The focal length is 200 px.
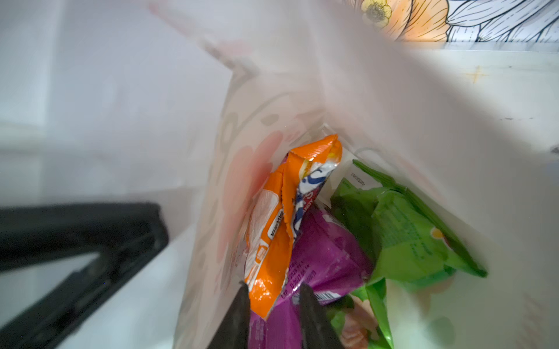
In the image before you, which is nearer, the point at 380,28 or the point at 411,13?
the point at 411,13

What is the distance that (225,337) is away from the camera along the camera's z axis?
0.061 meters

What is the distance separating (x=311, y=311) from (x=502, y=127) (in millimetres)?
407

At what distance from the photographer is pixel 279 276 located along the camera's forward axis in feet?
0.416

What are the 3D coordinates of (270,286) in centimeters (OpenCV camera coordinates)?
(-0.2, 6.1, 12.5)

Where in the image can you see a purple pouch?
(329, 257)

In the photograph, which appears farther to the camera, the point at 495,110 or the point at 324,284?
the point at 495,110

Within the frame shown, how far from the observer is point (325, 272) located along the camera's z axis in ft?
0.483

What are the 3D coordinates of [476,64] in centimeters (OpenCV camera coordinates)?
(34.5, -19.4, 33.5)

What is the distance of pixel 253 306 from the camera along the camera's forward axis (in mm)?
121

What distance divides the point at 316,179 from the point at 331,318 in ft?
0.329

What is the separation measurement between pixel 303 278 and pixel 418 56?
0.456 m

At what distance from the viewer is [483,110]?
30.6 cm

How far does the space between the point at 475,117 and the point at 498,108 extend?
0.030 meters

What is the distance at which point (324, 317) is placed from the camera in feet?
0.225

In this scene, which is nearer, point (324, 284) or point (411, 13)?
point (324, 284)

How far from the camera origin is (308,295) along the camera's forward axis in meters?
0.079

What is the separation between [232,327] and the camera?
2.56 inches
